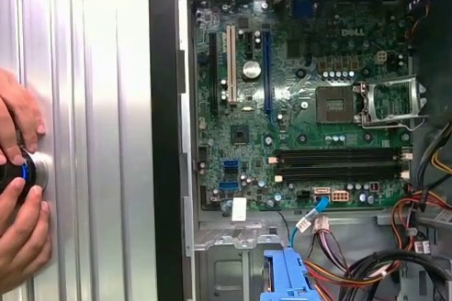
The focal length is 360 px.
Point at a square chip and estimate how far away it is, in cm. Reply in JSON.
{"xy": [334, 100], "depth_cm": 41.6}
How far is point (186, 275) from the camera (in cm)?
26.4
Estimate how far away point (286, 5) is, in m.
0.415
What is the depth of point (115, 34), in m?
0.436
